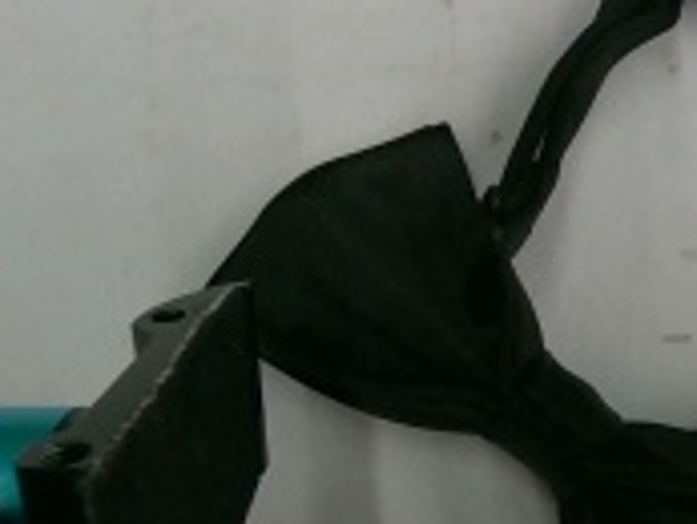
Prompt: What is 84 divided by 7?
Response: 12

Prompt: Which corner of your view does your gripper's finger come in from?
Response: the bottom left

Prompt: the spot at pixel (570, 441) vs the spot at pixel (106, 223), which is further away
Tell me briefly.
Response: It would be the spot at pixel (106, 223).

Prompt: dist the spot at pixel (199, 118) to the spot at pixel (570, 441)? Tell me briefly.
Response: Around 7.8 cm.

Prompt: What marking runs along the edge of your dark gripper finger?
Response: a pale, worn line

Prompt: is the spot at pixel (292, 18) closer than 30 cm to the camera
Response: Yes.

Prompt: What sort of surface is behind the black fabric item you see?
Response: a pale grey or white surface

